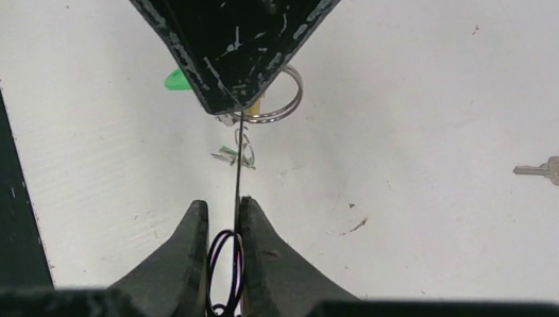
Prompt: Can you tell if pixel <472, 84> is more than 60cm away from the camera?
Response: No

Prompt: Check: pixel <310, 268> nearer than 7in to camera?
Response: Yes

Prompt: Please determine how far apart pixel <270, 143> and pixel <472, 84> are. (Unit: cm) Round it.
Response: Approx. 19cm

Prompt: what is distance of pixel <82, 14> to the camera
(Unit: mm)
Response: Approx. 365mm

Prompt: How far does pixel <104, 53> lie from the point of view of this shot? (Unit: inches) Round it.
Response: Approx. 14in

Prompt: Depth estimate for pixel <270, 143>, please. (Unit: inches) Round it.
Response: Approx. 15in

